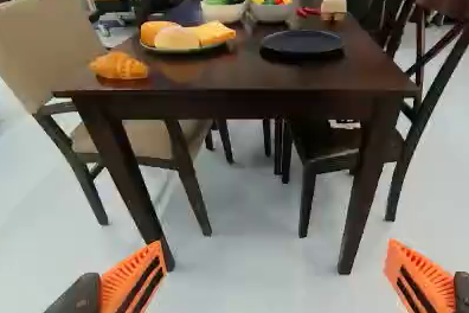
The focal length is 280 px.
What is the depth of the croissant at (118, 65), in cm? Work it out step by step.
True size ≈ 12.9 cm
Endpoints: (89, 65), (146, 65)
Size in pixels = 146 - 89 = 57 px
Distance = focal length · true size / size in pixels = 280 · 12.9 / 57 = 63.4 cm
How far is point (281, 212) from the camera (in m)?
1.318
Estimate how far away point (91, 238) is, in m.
1.249
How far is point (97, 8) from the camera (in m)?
3.724
